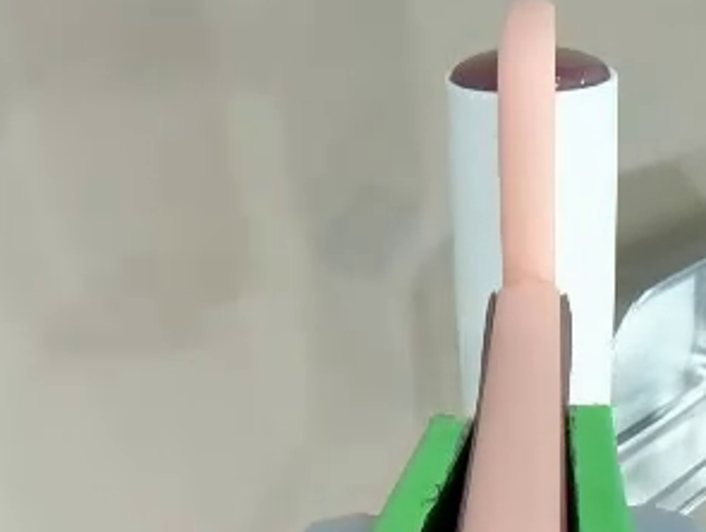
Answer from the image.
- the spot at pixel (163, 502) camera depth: 28 centimetres
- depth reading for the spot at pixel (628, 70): 37 centimetres
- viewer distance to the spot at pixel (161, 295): 27 centimetres
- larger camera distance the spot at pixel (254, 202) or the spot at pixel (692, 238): the spot at pixel (692, 238)
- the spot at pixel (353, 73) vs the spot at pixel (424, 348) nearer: the spot at pixel (353, 73)
